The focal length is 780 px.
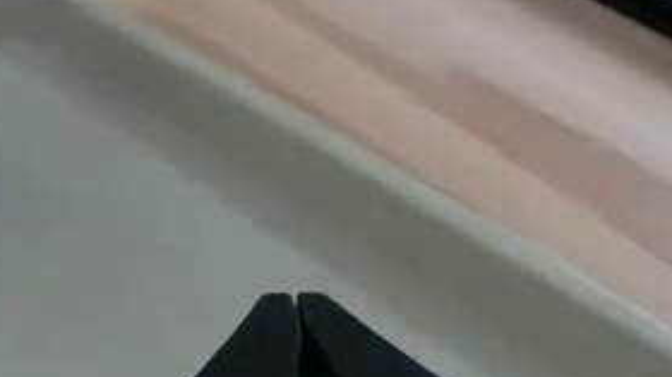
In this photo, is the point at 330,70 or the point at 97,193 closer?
the point at 97,193

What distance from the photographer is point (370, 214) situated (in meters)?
0.273

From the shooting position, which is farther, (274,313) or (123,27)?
(123,27)

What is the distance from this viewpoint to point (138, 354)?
0.240 meters

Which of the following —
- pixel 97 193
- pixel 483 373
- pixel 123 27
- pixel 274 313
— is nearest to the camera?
pixel 274 313

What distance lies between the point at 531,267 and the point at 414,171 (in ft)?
0.177

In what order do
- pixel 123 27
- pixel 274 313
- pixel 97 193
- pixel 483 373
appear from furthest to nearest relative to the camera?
1. pixel 123 27
2. pixel 97 193
3. pixel 483 373
4. pixel 274 313

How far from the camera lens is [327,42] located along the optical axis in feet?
1.080

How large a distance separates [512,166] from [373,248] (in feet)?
0.208

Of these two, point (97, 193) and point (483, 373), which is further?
point (97, 193)

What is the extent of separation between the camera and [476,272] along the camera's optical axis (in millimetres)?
263

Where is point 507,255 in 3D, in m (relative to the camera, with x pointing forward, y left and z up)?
(0.266, -0.055, -0.022)

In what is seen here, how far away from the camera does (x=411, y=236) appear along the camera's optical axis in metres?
0.268

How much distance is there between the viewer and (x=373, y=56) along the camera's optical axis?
32.5 cm

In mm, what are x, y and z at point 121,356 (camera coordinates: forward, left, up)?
(239, 68, -53)

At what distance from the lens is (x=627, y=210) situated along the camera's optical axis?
0.285 m

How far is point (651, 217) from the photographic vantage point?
0.934 ft

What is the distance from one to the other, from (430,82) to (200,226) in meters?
0.112

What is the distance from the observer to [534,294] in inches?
10.26

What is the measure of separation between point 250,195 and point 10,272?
0.088 m

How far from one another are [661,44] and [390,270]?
0.160 meters

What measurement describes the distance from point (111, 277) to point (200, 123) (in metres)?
0.072

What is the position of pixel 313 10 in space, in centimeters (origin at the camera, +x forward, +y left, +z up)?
(34.1, 1.1, 7.8)
